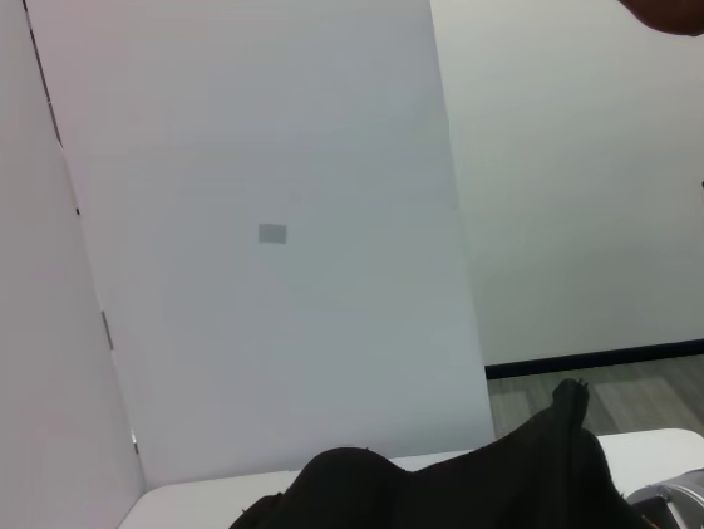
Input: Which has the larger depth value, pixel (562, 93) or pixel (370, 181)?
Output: Pixel (562, 93)
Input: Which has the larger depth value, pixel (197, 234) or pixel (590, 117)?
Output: Pixel (590, 117)
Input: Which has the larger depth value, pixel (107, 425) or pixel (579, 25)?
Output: Pixel (579, 25)
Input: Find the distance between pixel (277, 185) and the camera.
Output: 81.8 centimetres
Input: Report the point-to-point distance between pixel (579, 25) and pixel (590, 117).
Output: 29.9 centimetres
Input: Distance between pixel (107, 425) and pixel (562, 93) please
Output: 210.7 centimetres
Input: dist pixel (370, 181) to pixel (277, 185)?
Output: 9.9 centimetres
